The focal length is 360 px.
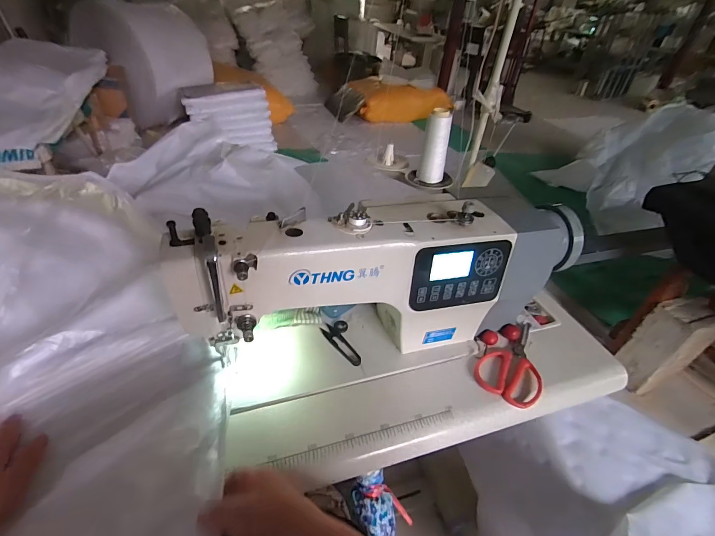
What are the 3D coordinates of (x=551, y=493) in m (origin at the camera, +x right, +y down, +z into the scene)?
(0.386, 0.449, 0.720)

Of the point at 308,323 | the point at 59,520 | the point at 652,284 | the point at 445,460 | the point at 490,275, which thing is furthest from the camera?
the point at 652,284

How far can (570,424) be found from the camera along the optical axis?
0.785 metres

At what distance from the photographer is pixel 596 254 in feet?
5.372

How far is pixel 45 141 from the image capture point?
1622 mm

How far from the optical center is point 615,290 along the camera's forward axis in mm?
1548

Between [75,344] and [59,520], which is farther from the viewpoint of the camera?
[75,344]

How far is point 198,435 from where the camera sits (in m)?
0.441

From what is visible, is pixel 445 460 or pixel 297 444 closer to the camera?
pixel 297 444

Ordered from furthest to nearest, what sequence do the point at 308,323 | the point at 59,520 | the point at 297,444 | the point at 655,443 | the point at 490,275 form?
the point at 655,443 → the point at 308,323 → the point at 490,275 → the point at 297,444 → the point at 59,520

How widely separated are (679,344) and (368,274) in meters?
1.486

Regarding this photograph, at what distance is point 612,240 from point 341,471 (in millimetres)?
1617

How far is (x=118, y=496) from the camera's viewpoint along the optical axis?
38.1cm

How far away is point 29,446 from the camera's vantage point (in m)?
0.428

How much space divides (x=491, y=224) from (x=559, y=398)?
30.0cm

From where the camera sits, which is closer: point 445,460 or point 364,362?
point 364,362

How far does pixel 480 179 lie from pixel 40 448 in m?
0.883

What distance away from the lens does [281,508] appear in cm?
36.9

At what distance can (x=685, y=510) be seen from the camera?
2.101ft

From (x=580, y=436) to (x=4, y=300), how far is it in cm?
103.9

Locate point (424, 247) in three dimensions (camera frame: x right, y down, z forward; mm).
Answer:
(87, -27, 473)

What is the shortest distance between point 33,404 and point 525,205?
0.774 meters

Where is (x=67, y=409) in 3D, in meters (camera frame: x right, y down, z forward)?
(-0.392, 0.191, 0.490)
